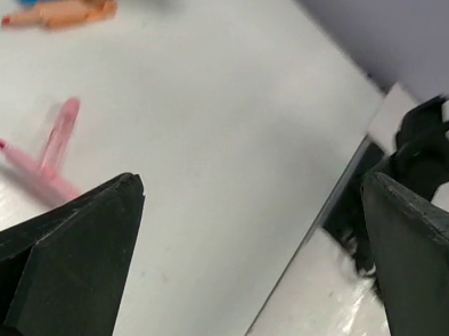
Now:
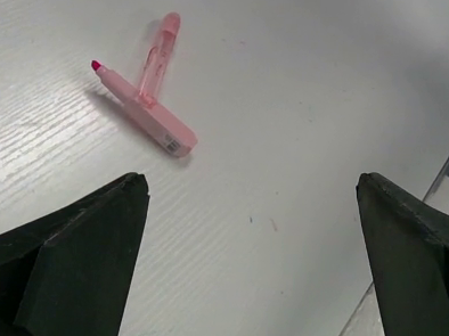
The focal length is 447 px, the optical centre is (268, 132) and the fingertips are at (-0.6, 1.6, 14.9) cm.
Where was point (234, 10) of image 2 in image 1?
[129, 94]
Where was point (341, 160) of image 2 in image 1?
[225, 219]
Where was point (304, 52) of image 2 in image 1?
[192, 127]
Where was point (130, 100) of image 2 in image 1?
[33, 174]
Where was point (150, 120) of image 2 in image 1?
[52, 190]
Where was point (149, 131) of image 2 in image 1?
[51, 200]
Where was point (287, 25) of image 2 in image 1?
[177, 105]
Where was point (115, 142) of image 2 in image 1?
[18, 211]
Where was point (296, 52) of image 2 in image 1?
[185, 128]
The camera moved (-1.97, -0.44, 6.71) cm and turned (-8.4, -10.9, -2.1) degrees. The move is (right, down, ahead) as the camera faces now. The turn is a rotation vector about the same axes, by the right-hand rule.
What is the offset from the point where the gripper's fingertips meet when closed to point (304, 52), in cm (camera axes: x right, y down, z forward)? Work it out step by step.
In image 1: (192, 127)
Lens distortion: small
Corrected for the turn = (192, 127) rotated by (8.4, 10.9, 2.1) degrees = (279, 60)
Parallax in x = 279 - 304 = -25 px
Pixels from centre = 279 - 268 = 11 px
Depth = (focal length * move right - pixels from centre * move ahead) / parallax = (447 * (-1.97) - 11 * 6.71) / (-25) = (-880.59 - 73.81) / (-25) = -954.4 / (-25) = 38.2 cm
Right of the camera = (x - centre x) * depth / focal length = (304 - 268) * 38.2 / 447 = 3.1 cm
Down from the camera = (y - centre y) * depth / focal length = (52 - 132) * 38.2 / 447 = -6.8 cm
Offset = (right, down, depth) - fingertips = (3.1, -6.8, 38.2) - (-0.6, 1.6, 14.9) = (3.7, -8.4, 23.3) cm
Between the fingers? no
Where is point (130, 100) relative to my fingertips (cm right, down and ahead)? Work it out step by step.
In image 1: (33, 174)
Lens distortion: small
Corrected for the turn = (33, 174) rotated by (8.4, 10.9, 2.1) degrees = (133, 101)
Parallax in x = 133 - 130 = 3 px, too small to triangulate
Depth ~ 26.7 cm
Right of the camera = (x - centre x) * depth / focal length = (130 - 268) * 26.7 / 447 = -8.2 cm
Down from the camera = (y - centre y) * depth / focal length = (100 - 132) * 26.7 / 447 = -1.9 cm
Offset = (right, down, depth) - fingertips = (-8.2, -1.9, 26.7) - (-0.6, 1.6, 14.9) = (-7.6, -3.5, 11.8) cm
Between the fingers? no
